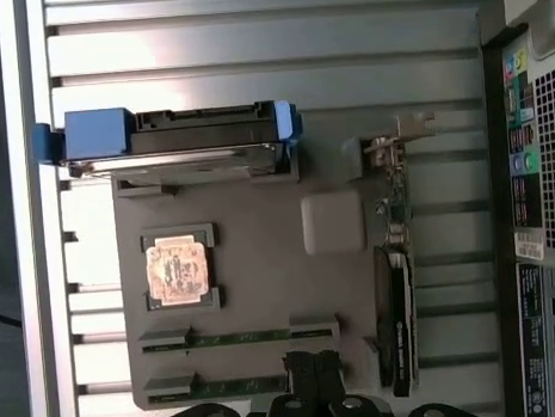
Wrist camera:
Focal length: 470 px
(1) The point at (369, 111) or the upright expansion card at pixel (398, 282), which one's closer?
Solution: upright expansion card at pixel (398, 282)
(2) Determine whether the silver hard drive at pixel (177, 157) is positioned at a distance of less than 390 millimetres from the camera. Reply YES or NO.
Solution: YES.
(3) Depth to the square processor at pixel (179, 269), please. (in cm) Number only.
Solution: 34
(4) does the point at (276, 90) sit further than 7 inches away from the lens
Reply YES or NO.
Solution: YES.
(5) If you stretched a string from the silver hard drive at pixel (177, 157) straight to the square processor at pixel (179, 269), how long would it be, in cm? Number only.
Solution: 15
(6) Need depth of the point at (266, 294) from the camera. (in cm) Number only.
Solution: 35
